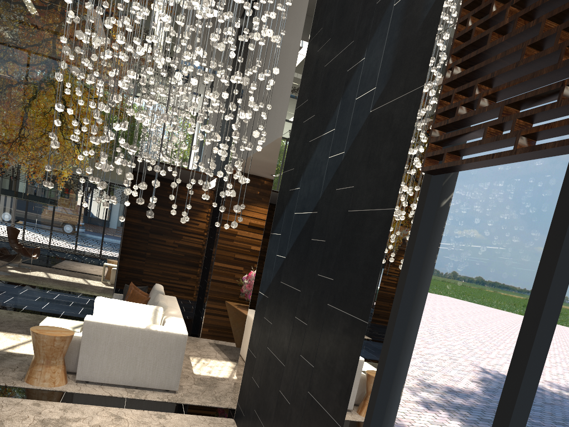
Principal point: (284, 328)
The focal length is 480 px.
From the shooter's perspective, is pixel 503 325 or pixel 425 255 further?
pixel 425 255

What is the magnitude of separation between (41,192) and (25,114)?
3.64 ft

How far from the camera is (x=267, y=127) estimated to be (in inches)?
210

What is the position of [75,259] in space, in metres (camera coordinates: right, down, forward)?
(-3.73, -1.24, 8.57)

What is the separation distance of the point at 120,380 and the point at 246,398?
1.46 m

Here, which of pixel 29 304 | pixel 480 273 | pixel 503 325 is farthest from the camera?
pixel 29 304

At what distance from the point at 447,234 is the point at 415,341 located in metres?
0.43

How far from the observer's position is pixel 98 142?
274 cm

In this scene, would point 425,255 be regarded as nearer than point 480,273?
No

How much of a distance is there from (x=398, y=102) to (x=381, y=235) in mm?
683

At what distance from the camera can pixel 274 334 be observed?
386cm

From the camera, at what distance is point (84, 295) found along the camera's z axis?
874 centimetres

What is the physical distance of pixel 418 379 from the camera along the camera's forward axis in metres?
1.87

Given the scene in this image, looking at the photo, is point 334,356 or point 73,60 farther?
point 73,60

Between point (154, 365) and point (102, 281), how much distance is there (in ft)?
14.5

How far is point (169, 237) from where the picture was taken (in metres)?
11.7

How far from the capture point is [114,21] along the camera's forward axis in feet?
8.67

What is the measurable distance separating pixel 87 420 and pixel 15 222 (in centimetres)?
570

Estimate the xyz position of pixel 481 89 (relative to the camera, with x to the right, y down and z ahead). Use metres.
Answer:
(0.67, -0.81, 1.62)

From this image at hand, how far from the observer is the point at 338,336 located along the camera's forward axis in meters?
2.67

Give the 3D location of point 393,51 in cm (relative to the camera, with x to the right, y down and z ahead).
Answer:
(58, -147, 254)

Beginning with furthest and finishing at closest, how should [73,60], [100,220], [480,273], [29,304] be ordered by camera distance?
[100,220] > [29,304] > [73,60] > [480,273]

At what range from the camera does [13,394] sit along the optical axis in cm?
428
